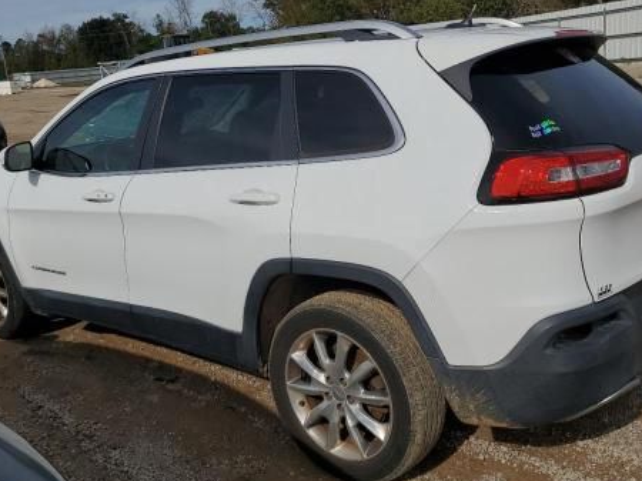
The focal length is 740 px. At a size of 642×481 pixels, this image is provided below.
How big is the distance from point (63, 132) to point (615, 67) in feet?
9.76

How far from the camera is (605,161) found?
8.66ft

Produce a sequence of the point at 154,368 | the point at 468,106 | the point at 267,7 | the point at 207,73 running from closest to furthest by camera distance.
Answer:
the point at 468,106 → the point at 207,73 → the point at 154,368 → the point at 267,7

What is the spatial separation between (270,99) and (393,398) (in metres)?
1.41

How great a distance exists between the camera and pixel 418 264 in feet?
8.77

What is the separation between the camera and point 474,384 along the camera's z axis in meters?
2.69

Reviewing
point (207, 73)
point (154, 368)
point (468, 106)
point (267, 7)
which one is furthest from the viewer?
point (267, 7)

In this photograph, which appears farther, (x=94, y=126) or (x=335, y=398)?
(x=94, y=126)

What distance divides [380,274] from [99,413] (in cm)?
188

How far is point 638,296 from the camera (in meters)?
2.79

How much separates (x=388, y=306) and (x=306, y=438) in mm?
729

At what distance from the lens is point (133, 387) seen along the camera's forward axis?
13.3 ft

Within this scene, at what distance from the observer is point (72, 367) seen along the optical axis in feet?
14.4

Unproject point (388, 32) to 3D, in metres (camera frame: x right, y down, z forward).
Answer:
(0.28, -0.87, 3.07)

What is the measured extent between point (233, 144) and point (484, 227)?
1.32m

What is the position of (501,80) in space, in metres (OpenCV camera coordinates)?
(0.68, -0.60, 2.79)

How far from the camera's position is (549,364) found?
258 centimetres

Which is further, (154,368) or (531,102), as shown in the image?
(154,368)

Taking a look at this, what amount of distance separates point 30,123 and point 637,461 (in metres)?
20.0

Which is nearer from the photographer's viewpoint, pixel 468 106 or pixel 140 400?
pixel 468 106

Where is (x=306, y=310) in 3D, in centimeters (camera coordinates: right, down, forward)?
(-6, 28, 301)

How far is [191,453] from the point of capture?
11.1 ft

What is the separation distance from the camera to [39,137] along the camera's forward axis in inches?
171
